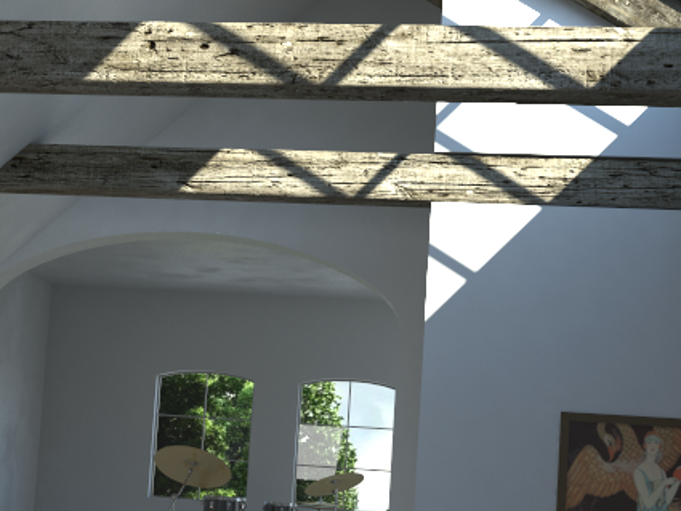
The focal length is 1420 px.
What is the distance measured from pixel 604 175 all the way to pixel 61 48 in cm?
296

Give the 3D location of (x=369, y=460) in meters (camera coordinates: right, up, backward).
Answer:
(0.27, -1.94, -13.45)

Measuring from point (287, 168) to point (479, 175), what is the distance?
96 cm

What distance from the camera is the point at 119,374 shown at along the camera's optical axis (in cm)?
1364

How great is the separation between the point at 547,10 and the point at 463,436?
7.05ft

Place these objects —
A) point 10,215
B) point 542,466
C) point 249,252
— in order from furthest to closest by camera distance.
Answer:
point 249,252
point 10,215
point 542,466

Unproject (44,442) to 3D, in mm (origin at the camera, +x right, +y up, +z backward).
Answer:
(-2885, -1824, -13586)

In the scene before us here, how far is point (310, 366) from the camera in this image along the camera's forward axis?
1353 centimetres

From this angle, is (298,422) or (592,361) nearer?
(592,361)

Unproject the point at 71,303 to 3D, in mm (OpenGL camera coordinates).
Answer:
(-2641, -466, -13797)

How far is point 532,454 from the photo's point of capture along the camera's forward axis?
273 inches

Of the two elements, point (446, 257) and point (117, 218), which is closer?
point (446, 257)

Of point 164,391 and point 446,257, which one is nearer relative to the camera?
point 446,257

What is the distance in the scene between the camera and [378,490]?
13.4 metres

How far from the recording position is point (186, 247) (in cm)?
1114

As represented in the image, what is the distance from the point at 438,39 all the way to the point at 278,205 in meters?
3.37

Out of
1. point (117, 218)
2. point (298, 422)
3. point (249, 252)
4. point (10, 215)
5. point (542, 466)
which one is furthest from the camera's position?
point (298, 422)

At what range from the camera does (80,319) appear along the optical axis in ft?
45.1

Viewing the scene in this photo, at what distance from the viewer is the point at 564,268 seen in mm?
7066

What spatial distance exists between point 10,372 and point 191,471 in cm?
254

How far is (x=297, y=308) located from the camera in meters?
13.6

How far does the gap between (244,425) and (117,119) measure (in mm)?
6108

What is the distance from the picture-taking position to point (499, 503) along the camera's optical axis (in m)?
6.90
